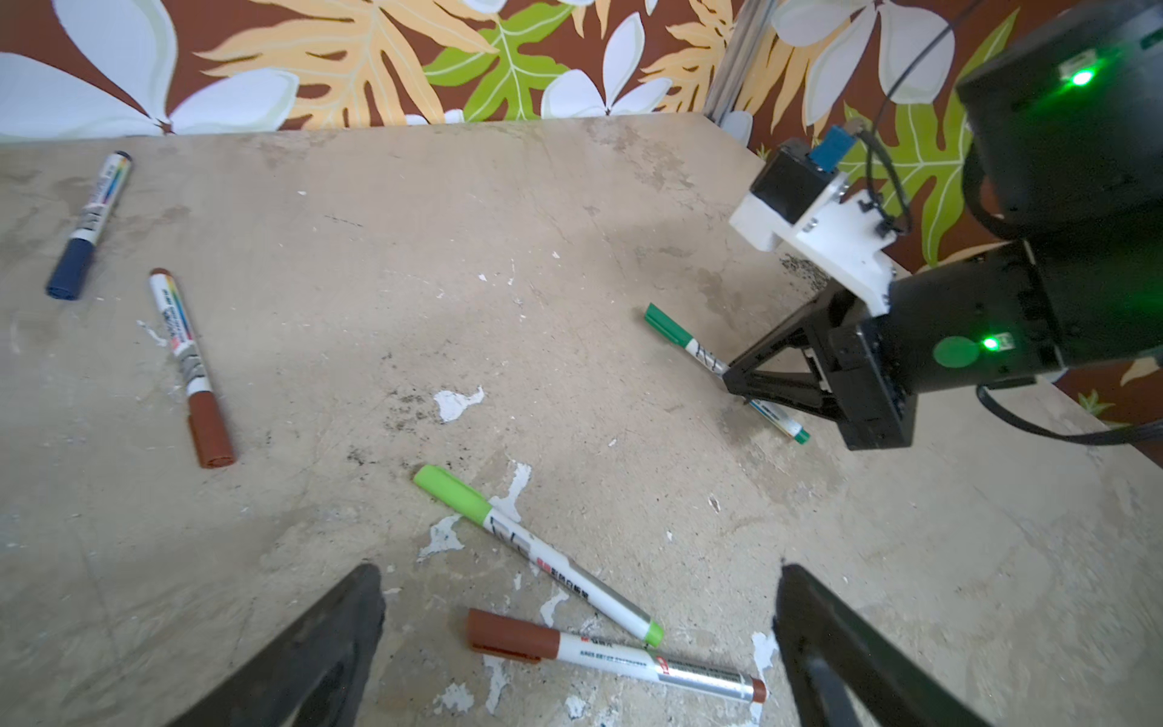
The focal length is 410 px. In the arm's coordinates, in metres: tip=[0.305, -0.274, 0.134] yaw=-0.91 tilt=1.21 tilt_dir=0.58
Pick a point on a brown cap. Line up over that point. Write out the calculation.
Brown cap: pixel (513, 634)
Going straight down, the gripper lands at: (517, 674)
Error right in the picture: about -0.004 m
Error up in the picture: about 0.012 m
Picture right, in the arm's axes = (cos(yaw), sin(yaw)) = (cos(-0.91), sin(-0.91)) = (0.614, -0.790)
Picture up, in the arm's axes = (-sin(yaw), cos(yaw)) = (0.790, 0.614)
Move = error right * picture right + error up * picture up = -0.004 * (0.614, -0.790) + 0.012 * (0.790, 0.614) = (0.007, 0.011) m
Target = tip + move = (0.305, -0.274) + (0.007, 0.011) = (0.312, -0.263) m
Length of the move = sqrt(0.007^2 + 0.011^2) = 0.013 m
Already lined up (within 0.02 m)? 0.013 < 0.02, so yes
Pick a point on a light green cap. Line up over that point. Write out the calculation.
Light green cap: pixel (452, 495)
Going straight down, the gripper lands at: (517, 674)
Error right in the picture: about -0.041 m
Error up in the picture: about 0.068 m
Picture right, in the arm's axes = (cos(yaw), sin(yaw)) = (cos(-0.91), sin(-0.91)) = (0.614, -0.790)
Picture up, in the arm's axes = (-sin(yaw), cos(yaw)) = (0.790, 0.614)
Move = error right * picture right + error up * picture up = -0.041 * (0.614, -0.790) + 0.068 * (0.790, 0.614) = (0.029, 0.074) m
Target = tip + move = (0.305, -0.274) + (0.029, 0.074) = (0.334, -0.200) m
Length of the move = sqrt(0.029^2 + 0.074^2) = 0.079 m
Already lined up (within 0.02 m)? 0.079 >= 0.02, so no
